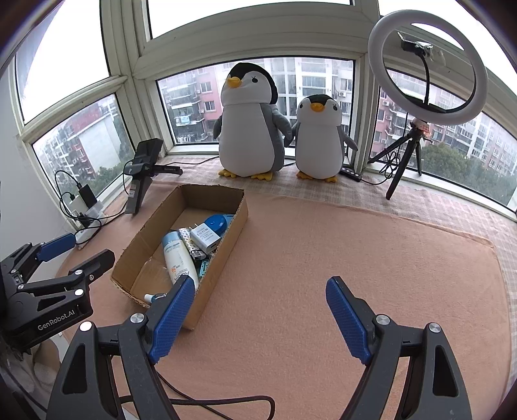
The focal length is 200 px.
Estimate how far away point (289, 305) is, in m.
0.282
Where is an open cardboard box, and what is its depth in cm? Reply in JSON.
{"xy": [226, 239], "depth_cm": 31.4}
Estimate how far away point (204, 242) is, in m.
0.326
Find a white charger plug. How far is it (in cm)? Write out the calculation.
Position in the image: (205, 237)
Opposite edges: (197, 245), (211, 229)
Apparent size = √((211 - 197)² + (245 - 229)²) = 21 px
Physical size ≈ 3.7 cm
Distance from the camera = focal length · physical size / apparent size = 200 · 3.7 / 21 = 35.2 cm
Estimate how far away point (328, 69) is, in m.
0.370
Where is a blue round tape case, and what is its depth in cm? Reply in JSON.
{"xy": [218, 223], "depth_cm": 37.6}
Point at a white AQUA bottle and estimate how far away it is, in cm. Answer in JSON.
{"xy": [178, 258], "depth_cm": 31.6}
